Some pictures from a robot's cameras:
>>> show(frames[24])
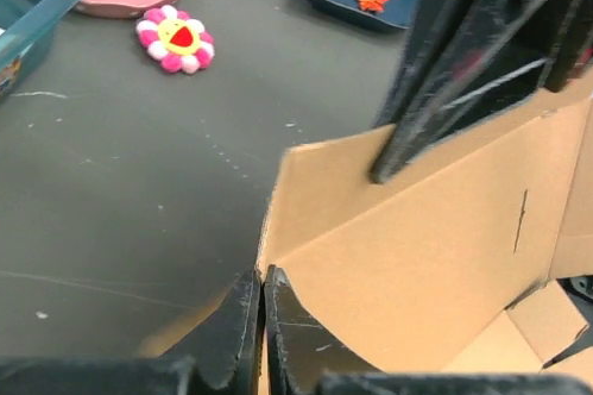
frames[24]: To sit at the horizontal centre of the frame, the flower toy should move right.
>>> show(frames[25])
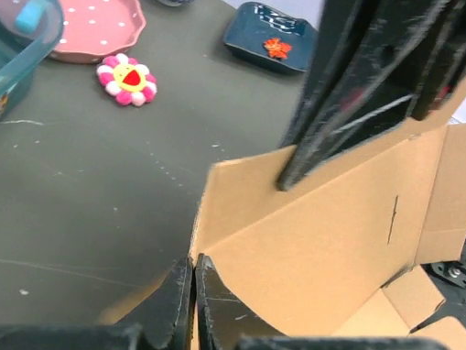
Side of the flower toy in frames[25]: left.
